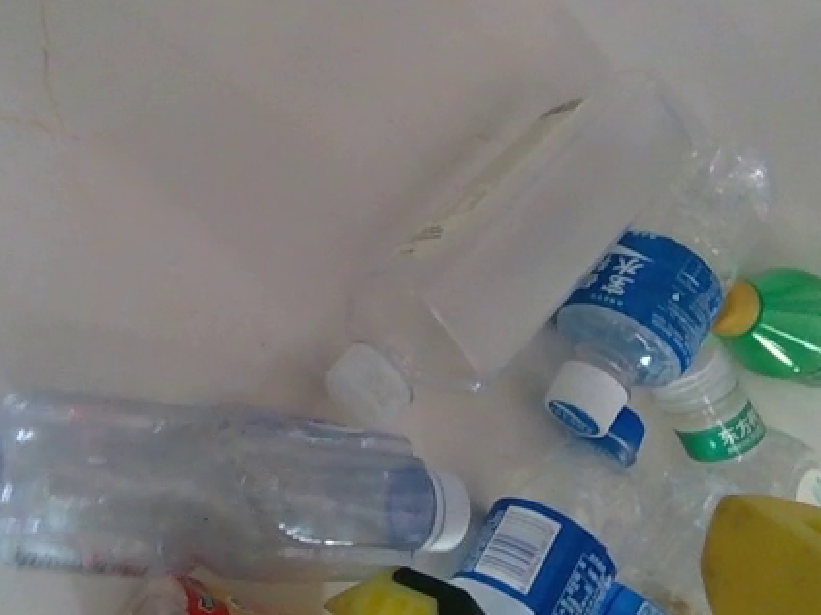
Poking the green bottle seen at (794, 326) so it drifts toward the blue label seen at (534, 553): right or left side, as the camera sees it?
A: left
B: right
B

Which way do you tap the blue label seen at (534, 553), right or left in this view, to close the gap between it and the green bottle seen at (794, 326)?
A: right
B: left
A

Pulling a blind down over this picture from the top, which disappears first: the green bottle seen at (794, 326) or the blue label seen at (534, 553)?
A: the blue label
B: the green bottle
B

